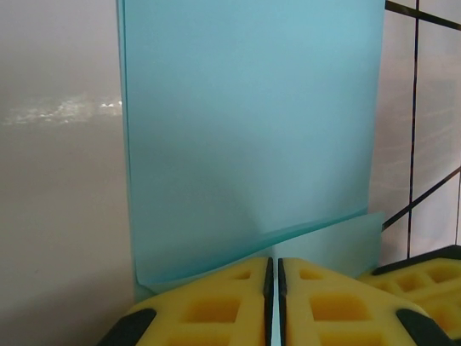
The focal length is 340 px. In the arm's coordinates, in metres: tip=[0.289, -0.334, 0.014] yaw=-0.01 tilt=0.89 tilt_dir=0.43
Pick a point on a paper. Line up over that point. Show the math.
Paper: at (255, 98)
Spot straight below the gripper: (257, 265)
Gap right in the image ≈ 0.000 m
Gap up in the image ≈ 0.048 m
Image right, in the arm's axes = (cos(yaw), sin(yaw)) = (cos(-0.01), sin(-0.01)) = (1.000, -0.010)
Image up, in the arm's axes = (-sin(yaw), cos(yaw)) = (0.010, 1.000)
Move = gap right × image right + gap up × image up = 0.000 × (1.000, -0.010) + 0.048 × (0.010, 1.000) = (0.000, 0.048) m
Goal = tip + move = (0.289, -0.334) + (0.000, 0.048) = (0.289, -0.286) m
Distance to move = √(0.000² + 0.048²) = 0.048 m
Lined up before the move (within 0.02 m)? 0.048 ≥ 0.02, so no
